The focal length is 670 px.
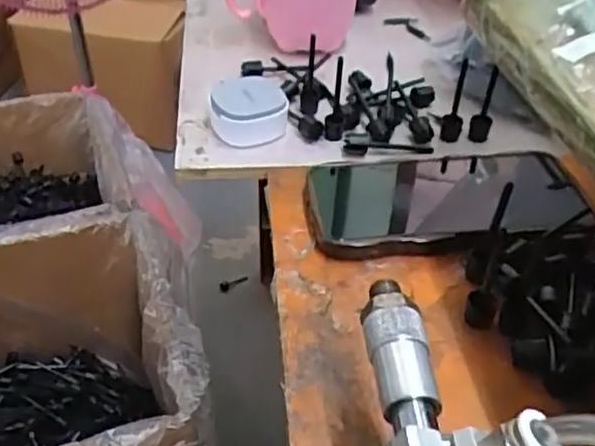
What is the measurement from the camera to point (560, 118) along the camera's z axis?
280mm

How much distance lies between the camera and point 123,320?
34.15 inches

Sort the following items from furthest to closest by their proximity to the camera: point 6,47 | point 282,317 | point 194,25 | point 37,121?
point 6,47 → point 37,121 → point 194,25 → point 282,317

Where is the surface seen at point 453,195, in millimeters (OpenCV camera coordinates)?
(133, -24, 587)

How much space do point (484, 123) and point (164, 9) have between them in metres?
0.98

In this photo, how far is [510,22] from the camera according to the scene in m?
0.32

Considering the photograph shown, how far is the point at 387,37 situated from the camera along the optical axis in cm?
59.7

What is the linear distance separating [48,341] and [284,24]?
0.53 m

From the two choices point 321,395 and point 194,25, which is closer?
point 321,395

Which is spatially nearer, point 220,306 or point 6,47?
point 220,306

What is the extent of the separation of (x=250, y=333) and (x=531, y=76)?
3.096 ft

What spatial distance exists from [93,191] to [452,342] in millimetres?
828

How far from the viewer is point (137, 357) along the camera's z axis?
2.966ft

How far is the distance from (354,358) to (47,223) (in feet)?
1.84

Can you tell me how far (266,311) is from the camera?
4.004 feet

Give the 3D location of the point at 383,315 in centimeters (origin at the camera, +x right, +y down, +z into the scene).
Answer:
(3.4, 3.6, 26.8)

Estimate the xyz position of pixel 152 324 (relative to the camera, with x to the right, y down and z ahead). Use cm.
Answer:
(-15.0, 10.5, 68.6)

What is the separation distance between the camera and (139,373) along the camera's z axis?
93.4cm

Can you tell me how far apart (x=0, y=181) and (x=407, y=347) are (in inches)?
34.71

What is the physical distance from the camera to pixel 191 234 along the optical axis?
3.270 feet

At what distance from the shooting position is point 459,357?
34.4cm

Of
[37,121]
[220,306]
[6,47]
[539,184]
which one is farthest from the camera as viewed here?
[6,47]

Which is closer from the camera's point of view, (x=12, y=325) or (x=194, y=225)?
(x=12, y=325)
